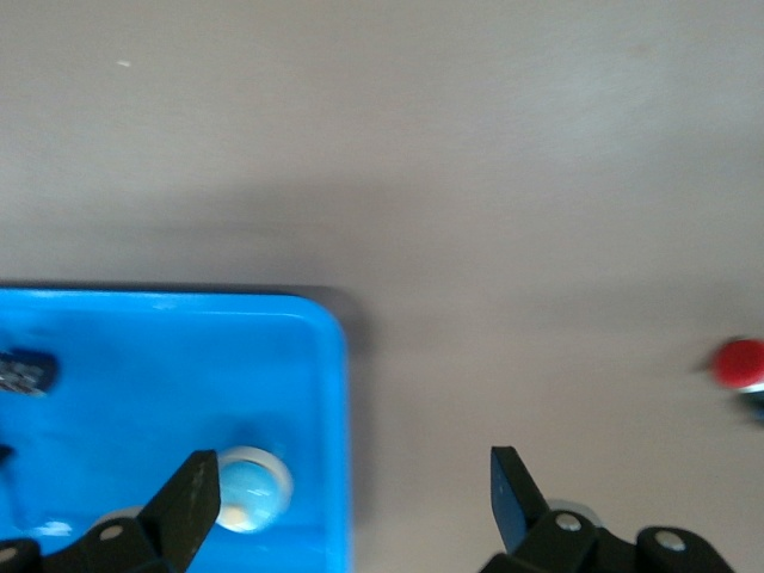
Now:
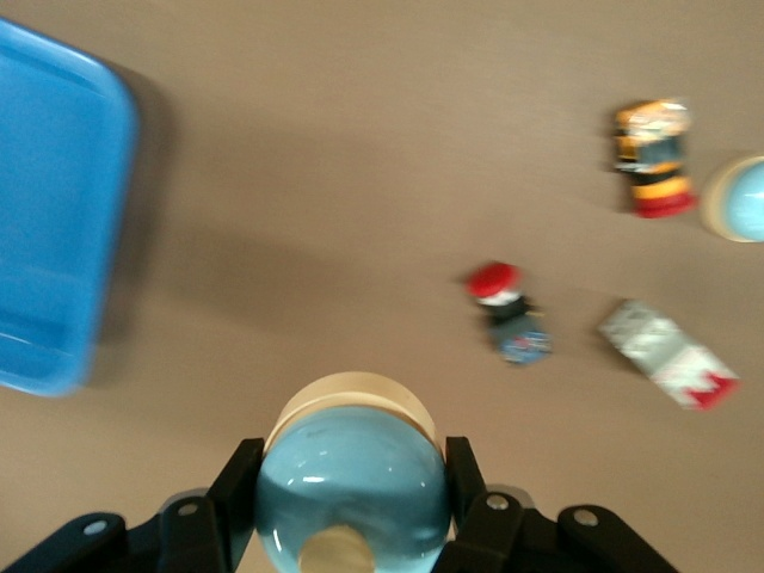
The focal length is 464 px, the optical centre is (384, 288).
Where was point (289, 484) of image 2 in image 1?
out of view
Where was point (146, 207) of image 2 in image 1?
[361, 399]
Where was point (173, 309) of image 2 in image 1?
[409, 483]
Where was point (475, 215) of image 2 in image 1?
[696, 299]
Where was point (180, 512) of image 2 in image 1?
on the gripper
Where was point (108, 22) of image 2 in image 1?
[290, 254]
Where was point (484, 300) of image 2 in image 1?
[741, 389]
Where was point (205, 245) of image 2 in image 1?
[425, 415]
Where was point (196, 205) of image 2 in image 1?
[407, 383]
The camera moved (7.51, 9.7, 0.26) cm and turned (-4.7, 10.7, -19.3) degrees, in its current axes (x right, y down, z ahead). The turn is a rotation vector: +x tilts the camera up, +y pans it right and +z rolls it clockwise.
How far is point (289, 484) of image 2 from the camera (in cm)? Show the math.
In image 1: out of view, so can't triangulate
Depth ≈ 12.2 cm
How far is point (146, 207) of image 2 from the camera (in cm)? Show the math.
In image 1: (361, 399)
Lens distortion: small
Without the rotation = (361, 399) rotated by (4.7, -10.7, 19.3) degrees = (245, 334)
Shift in y = 334 - 207 = 127 px
Pixels from centre = 334 - 288 = 46 px
Depth = (focal length * move down - pixels from centre * move ahead) / shift = (464 * 9.7 - 46 * 0.26) / 127 = (4500.8 - 11.96) / 127 = 4488.84 / 127 = 35.3 cm
